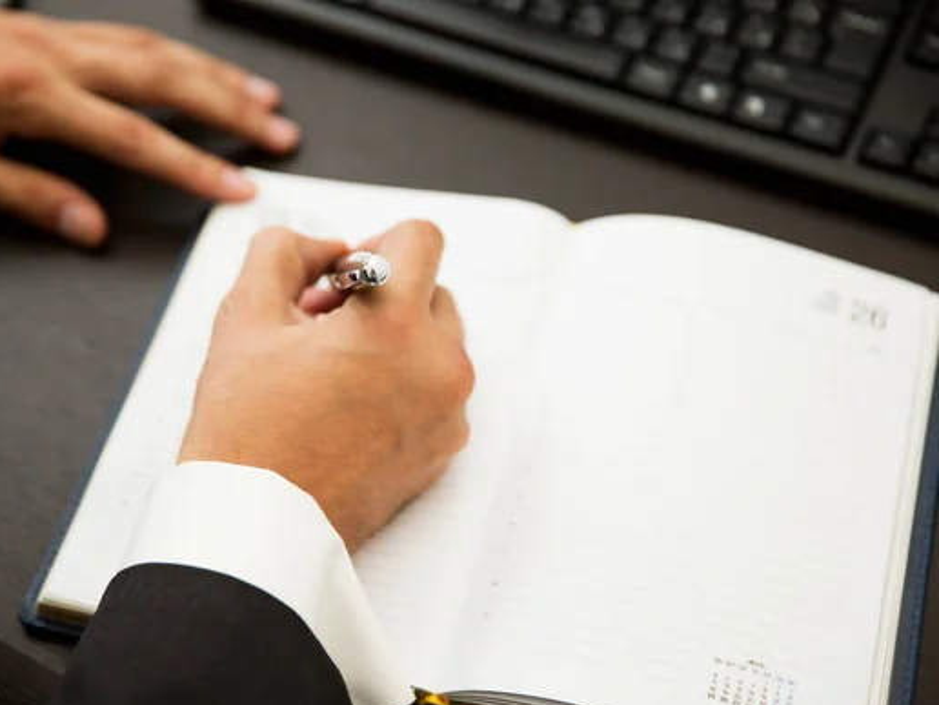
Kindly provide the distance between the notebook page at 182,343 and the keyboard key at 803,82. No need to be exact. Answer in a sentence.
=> The straight-line distance between the notebook page at 182,343 and the keyboard key at 803,82 is 241 mm.
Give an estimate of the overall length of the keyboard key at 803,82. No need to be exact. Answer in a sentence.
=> In the real world, the longest dimension of the keyboard key at 803,82 is about 44 mm.
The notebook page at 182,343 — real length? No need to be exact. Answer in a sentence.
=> In real life, the notebook page at 182,343 is about 215 mm long.
